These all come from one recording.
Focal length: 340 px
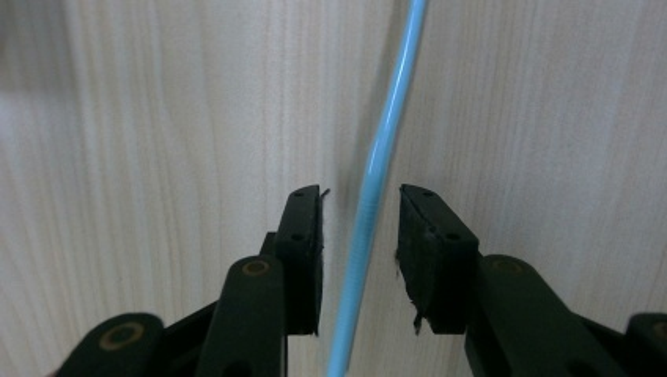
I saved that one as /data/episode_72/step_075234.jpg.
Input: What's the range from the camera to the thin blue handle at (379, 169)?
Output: Roughly 0.13 m.
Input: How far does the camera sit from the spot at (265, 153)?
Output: 0.13 m.
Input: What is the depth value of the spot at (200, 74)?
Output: I'd estimate 0.13 m.
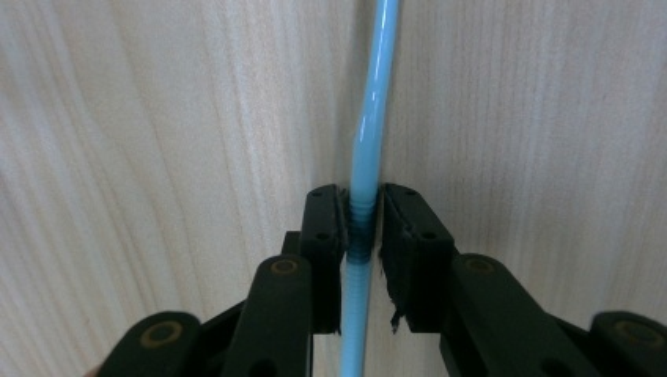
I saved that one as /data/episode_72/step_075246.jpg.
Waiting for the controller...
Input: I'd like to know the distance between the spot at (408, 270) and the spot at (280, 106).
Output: About 0.06 m apart.
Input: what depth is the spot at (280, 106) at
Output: Roughly 0.10 m from the viewpoint.
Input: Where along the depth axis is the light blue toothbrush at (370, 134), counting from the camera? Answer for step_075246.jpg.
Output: The camera is 0.10 m from the light blue toothbrush at (370, 134).
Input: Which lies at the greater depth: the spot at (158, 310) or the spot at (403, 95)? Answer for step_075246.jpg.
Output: The spot at (158, 310) is more distant.
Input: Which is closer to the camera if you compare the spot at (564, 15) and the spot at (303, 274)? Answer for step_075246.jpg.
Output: The spot at (303, 274) is the nearer one.
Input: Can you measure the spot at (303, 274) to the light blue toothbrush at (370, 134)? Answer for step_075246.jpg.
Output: Around 0.05 m.
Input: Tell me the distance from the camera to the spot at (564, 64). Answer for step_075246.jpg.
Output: It's 0.09 m away.
